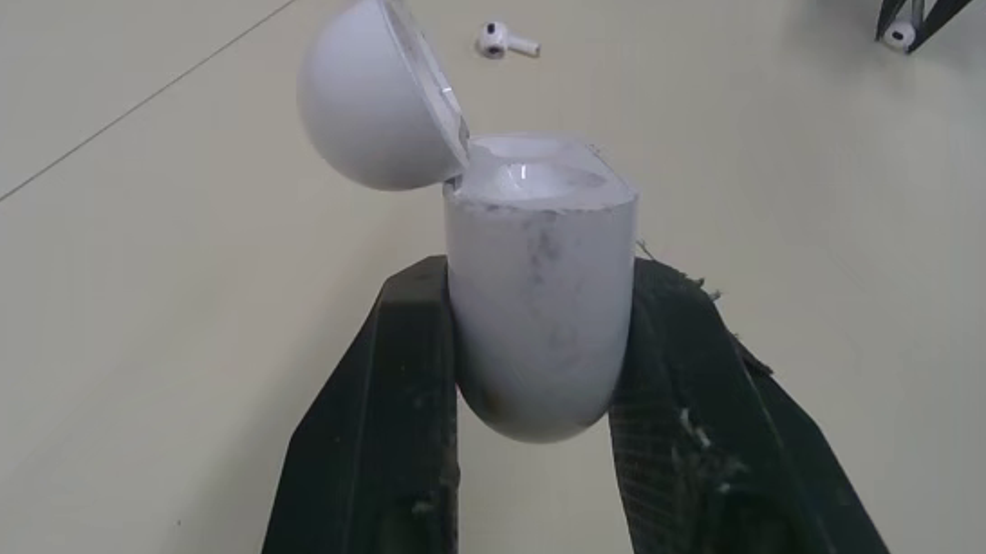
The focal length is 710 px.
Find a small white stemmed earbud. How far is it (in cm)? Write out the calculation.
Pixel: (495, 40)
Edges: (477, 40), (530, 40)
Size in pixels = 530 − 477 = 53 px
Actual size ≈ 2.7 cm
Depth = focal length × actual size ÷ size in pixels = 710 × 2.7 ÷ 53 = 36.2 cm
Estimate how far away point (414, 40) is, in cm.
7.5
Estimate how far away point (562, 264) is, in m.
0.068
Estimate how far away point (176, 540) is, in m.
0.176
